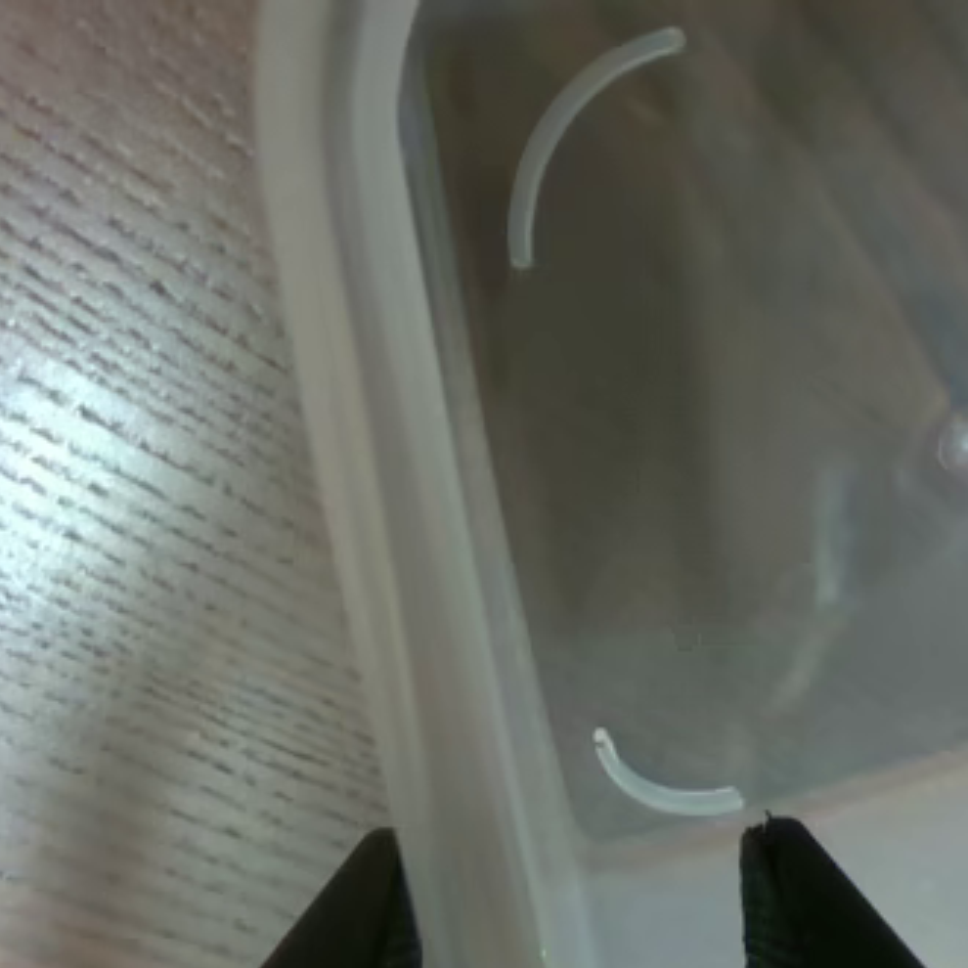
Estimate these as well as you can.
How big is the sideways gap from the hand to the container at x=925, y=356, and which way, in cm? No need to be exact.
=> 5 centimetres to the right
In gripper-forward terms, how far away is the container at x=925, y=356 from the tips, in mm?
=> 93 millimetres
